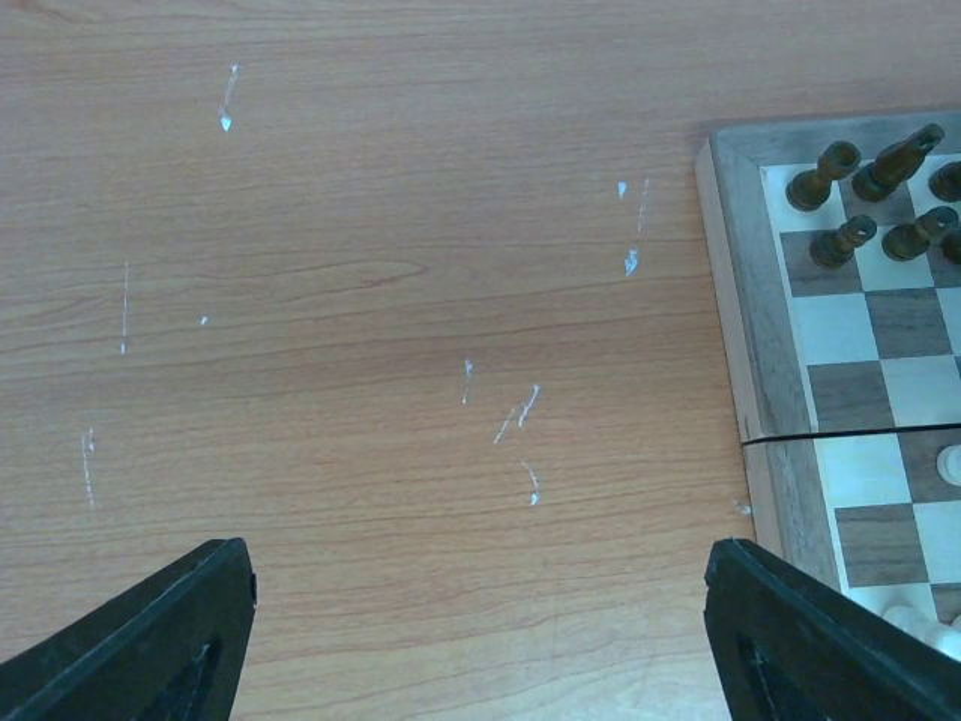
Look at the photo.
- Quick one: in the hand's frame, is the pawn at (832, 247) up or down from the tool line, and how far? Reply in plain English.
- Moving 1.3 centimeters up aligns it.
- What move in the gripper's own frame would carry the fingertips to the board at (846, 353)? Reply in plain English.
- Move 15.3 centimeters right, 2.7 centimeters down and 15.0 centimeters forward.
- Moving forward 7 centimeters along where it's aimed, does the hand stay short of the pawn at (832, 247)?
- Yes.
